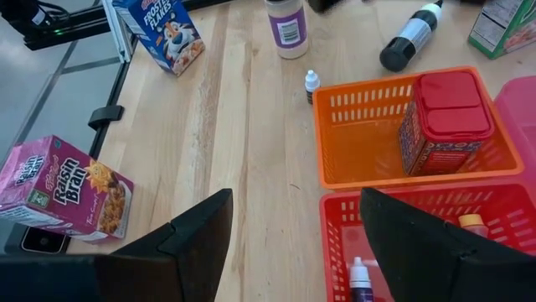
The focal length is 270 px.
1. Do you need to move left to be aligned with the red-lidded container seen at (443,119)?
No
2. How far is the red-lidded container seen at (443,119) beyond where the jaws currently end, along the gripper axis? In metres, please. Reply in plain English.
The forward offset of the red-lidded container seen at (443,119) from the gripper's fingertips along the tool axis is 0.106 metres.
